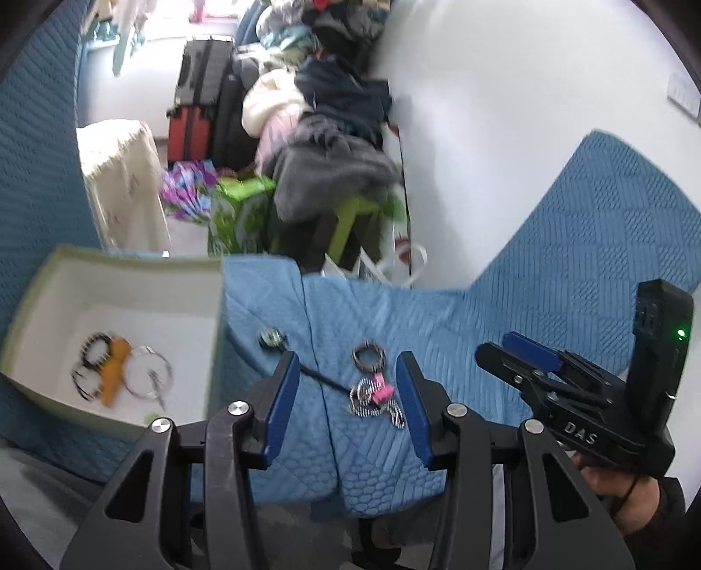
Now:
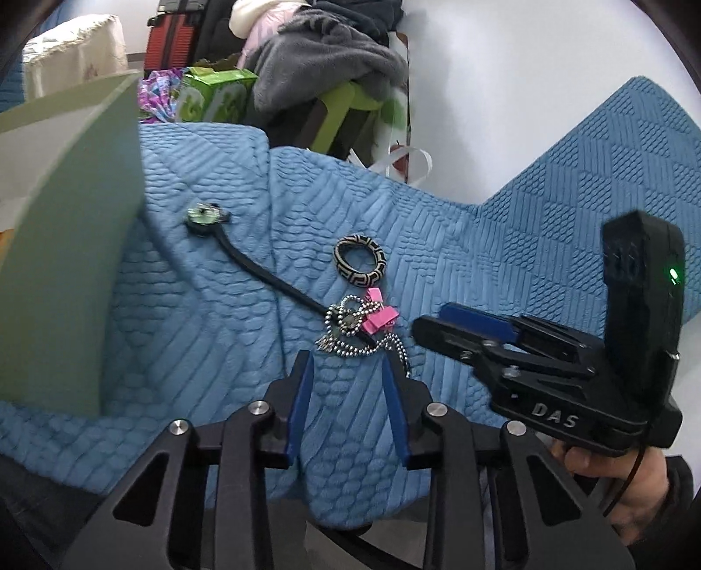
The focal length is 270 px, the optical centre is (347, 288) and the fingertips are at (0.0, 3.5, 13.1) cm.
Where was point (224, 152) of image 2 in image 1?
[273, 286]
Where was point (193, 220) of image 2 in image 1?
[266, 342]
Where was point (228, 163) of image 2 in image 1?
[277, 296]
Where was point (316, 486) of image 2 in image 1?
[348, 488]
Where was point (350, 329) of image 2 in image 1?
[364, 400]
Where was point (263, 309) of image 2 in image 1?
[313, 393]
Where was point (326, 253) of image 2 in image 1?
[348, 355]
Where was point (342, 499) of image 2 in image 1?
[363, 496]
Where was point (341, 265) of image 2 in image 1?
[357, 363]
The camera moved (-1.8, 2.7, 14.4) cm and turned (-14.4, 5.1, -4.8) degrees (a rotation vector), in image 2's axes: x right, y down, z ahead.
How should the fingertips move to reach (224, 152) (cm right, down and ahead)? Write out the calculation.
Match in image 1: (273, 286)
Lens distortion: too large to triangulate
Depth ≈ 23.1 cm
Right of the camera ≈ -12.7 cm
Down from the camera ≈ -14.0 cm
From the fingertips = (right, down, depth) − fingertips = (-12.7, -14.0, 23.1) − (0.0, 3.5, 13.1) = (-12.7, -17.5, 10.0) cm
Between the fingers? no
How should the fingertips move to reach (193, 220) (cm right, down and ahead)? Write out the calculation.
Match in image 1: (266, 342)
Lens distortion: too large to triangulate
Depth ≈ 16.8 cm
Right of the camera ≈ -11.1 cm
Down from the camera ≈ -4.9 cm
From the fingertips = (right, down, depth) − fingertips = (-11.1, -4.9, 16.8) − (0.0, 3.5, 13.1) = (-11.1, -8.4, 3.7) cm
Between the fingers? no
